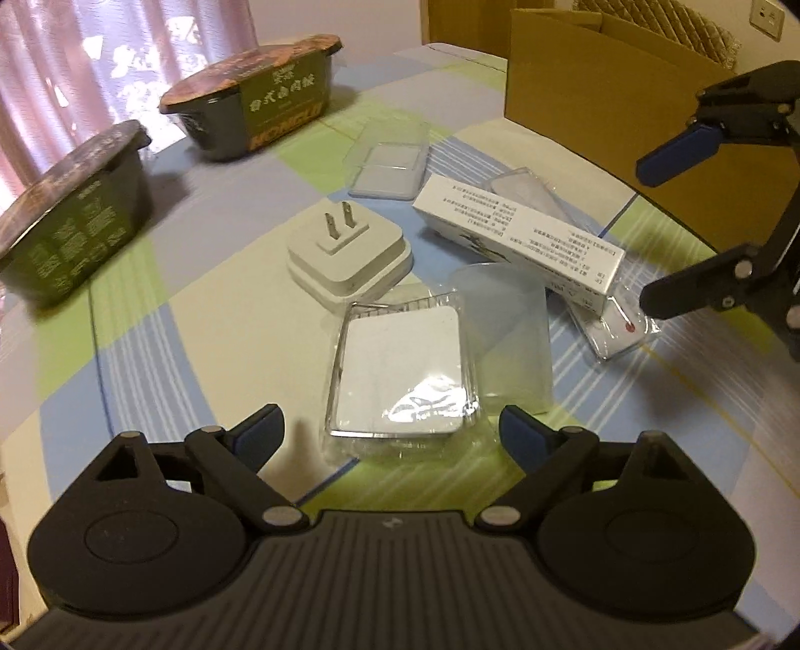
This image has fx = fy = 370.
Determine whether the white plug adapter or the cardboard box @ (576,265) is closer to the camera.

The cardboard box

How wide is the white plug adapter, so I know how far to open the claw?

6.5 cm

